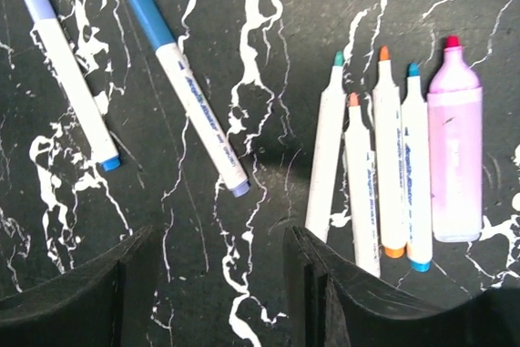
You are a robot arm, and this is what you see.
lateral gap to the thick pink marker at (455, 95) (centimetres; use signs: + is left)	-11
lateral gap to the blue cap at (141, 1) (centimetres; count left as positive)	4
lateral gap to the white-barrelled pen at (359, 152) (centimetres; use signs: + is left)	-7
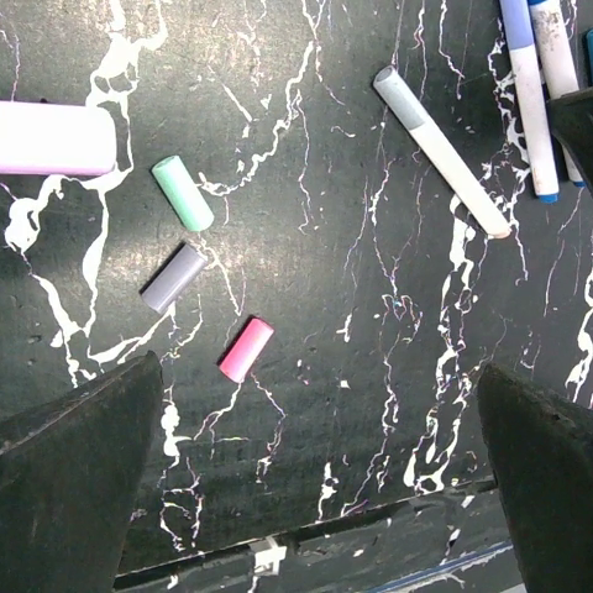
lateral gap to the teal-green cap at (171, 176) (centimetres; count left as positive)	6
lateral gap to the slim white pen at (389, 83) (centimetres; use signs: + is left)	-3
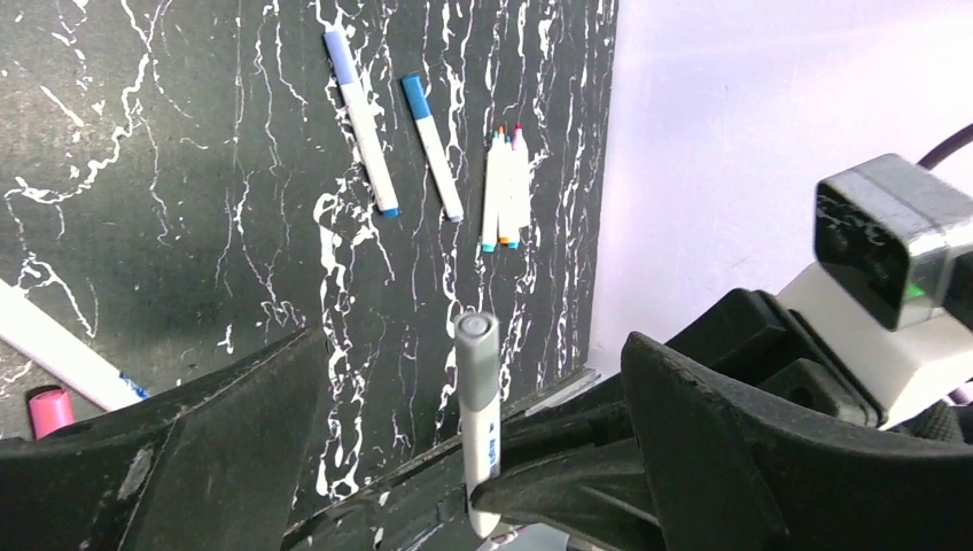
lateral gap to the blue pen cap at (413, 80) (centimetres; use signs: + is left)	5
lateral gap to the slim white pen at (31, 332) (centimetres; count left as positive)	17
